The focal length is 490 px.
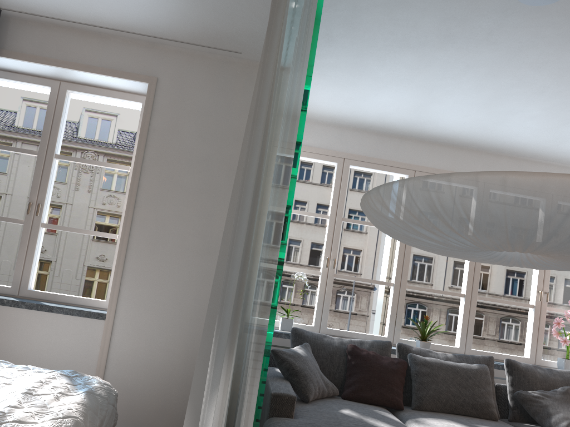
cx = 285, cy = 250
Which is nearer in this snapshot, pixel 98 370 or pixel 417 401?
pixel 98 370

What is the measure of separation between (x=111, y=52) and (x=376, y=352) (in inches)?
118

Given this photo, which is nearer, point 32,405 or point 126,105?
point 32,405

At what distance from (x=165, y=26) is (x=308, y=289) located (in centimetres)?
5689

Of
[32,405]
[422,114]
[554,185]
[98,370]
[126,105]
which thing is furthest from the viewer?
[126,105]

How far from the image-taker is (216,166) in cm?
356

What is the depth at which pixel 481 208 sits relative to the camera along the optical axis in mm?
1739

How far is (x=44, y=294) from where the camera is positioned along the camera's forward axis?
362 centimetres

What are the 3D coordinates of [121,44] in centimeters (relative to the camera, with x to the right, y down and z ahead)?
(-119, -150, 357)

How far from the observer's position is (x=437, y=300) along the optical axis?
5222 cm

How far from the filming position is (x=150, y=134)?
354 centimetres

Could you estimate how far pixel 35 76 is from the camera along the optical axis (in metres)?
3.75

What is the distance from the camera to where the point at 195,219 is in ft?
11.6

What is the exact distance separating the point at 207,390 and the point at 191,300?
1819mm

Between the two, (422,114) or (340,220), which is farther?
(340,220)

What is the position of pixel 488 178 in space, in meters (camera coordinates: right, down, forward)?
(0.69, -0.24, 1.66)

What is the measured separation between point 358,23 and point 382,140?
1833mm

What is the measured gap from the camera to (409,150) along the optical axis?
4.69 metres

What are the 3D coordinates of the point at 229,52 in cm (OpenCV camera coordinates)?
(-40, -143, 355)

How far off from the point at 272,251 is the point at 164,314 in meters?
2.74

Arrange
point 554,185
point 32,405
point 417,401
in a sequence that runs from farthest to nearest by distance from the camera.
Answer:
1. point 417,401
2. point 32,405
3. point 554,185

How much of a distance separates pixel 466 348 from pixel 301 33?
409 centimetres

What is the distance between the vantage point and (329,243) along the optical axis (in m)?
4.55
